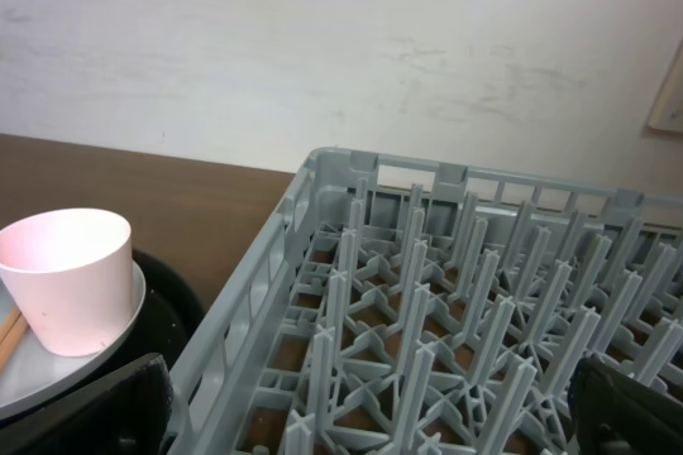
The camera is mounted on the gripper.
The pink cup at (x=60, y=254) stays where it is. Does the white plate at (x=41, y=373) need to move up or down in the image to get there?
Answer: up
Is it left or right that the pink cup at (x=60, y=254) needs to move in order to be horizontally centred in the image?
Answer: right
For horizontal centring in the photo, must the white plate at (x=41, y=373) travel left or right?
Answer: right
